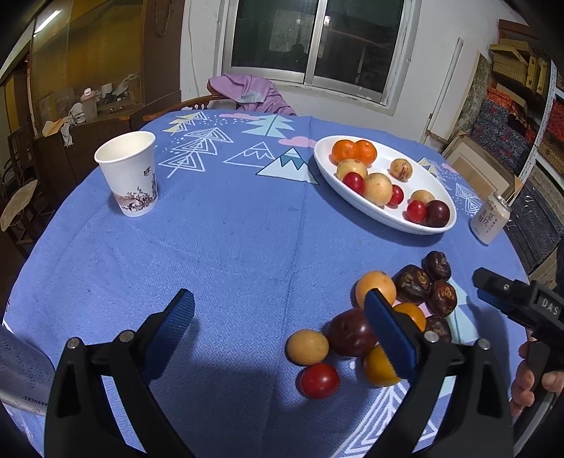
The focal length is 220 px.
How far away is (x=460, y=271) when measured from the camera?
0.222 metres

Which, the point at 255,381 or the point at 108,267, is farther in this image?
the point at 108,267

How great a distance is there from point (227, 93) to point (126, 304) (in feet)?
3.454

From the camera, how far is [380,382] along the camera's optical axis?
0.372ft

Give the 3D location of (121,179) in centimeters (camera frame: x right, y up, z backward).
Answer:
(-16.0, 5.3, -17.4)

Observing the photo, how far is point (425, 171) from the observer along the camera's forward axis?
34.6 cm

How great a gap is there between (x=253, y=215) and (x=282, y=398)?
18.4 centimetres

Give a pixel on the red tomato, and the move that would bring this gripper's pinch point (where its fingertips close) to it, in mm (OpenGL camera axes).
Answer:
[319,380], offset (26, -60, 17)

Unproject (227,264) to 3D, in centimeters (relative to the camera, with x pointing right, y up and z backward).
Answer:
(-4.7, -2.9, -19.4)

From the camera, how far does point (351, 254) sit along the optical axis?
0.220 metres

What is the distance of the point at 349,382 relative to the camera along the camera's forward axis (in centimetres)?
13.1

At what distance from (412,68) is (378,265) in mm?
1443

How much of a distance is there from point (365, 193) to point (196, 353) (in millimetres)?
256

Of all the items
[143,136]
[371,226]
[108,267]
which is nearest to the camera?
[108,267]

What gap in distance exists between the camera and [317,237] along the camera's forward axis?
231 millimetres

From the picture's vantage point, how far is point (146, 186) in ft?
0.663

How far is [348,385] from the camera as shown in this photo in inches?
5.10

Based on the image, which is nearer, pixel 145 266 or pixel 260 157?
pixel 145 266
